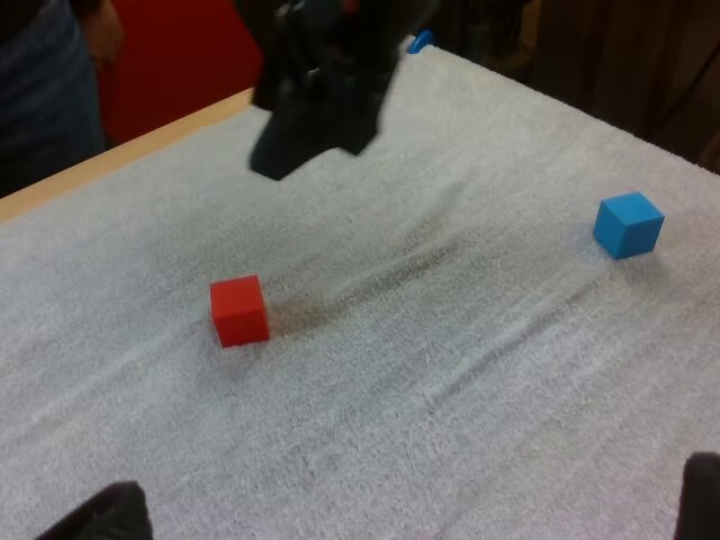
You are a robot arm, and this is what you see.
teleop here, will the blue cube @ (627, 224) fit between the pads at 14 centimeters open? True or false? true
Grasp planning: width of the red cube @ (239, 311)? ~4.1 centimeters
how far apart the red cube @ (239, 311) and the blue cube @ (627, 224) ~33.0 centimeters
